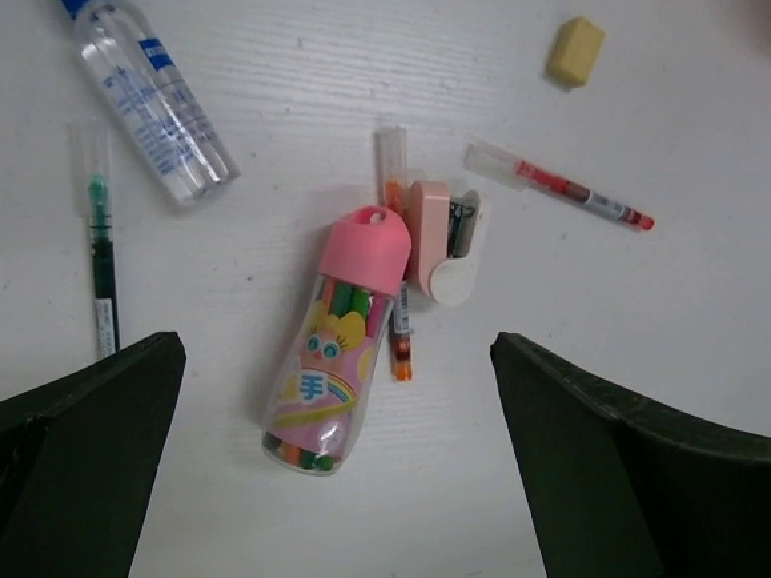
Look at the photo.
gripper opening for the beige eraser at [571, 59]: 25 millimetres
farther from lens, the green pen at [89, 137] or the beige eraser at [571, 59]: the beige eraser
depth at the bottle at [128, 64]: 215 millimetres
